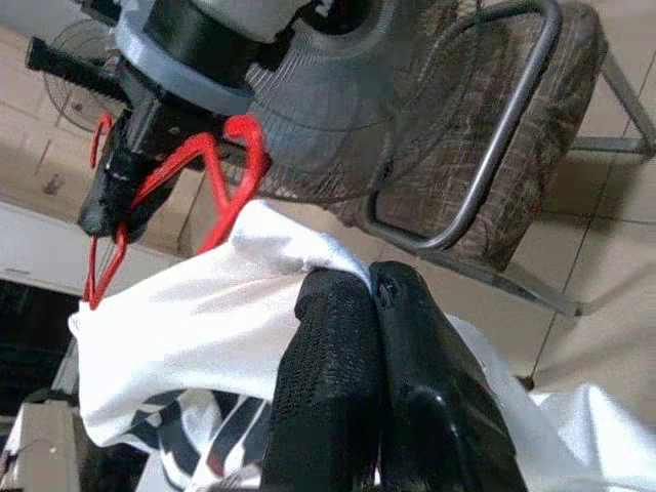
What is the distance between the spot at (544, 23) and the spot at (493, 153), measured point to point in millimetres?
About 207 millimeters.
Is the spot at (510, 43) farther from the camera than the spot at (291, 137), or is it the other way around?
The spot at (510, 43).
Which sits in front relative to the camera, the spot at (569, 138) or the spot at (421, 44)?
The spot at (421, 44).
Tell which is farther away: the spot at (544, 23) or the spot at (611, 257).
The spot at (611, 257).
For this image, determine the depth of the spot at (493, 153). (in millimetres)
About 582 millimeters.
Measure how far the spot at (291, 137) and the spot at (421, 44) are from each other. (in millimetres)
About 205 millimeters.
